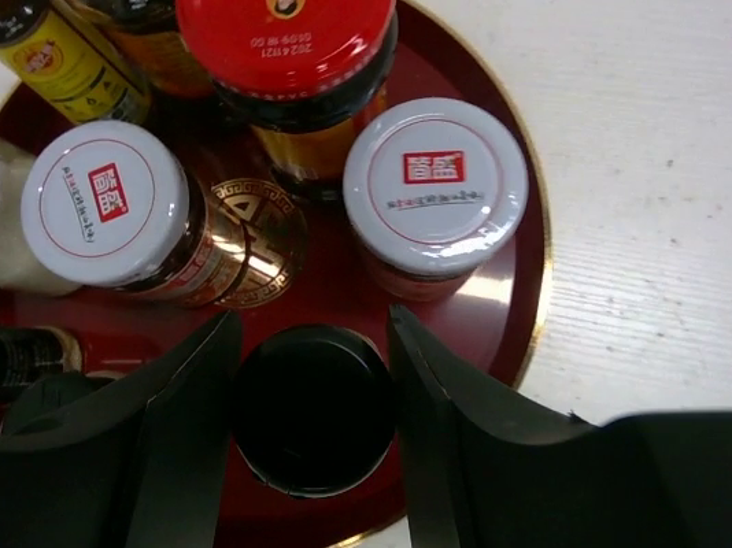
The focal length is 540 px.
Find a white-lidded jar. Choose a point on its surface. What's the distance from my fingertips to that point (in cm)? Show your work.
Where the fingertips would meet: pixel (313, 321), depth ≈ 14.9 cm
White-lidded jar: pixel (436, 170), depth ≈ 18.2 cm
Forward = object depth - fingertip depth = 18.2 - 14.9 = 3.3 cm
Right of the fingertips ≈ 4.0 cm
Down from the fingertips ≈ -4.7 cm
Distance = √(forward² + right² + down²) = √(3.3² + 4.0² + (-4.7)²) = 7.0 cm
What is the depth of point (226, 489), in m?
0.26
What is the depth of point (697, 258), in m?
0.26
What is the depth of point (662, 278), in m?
0.26
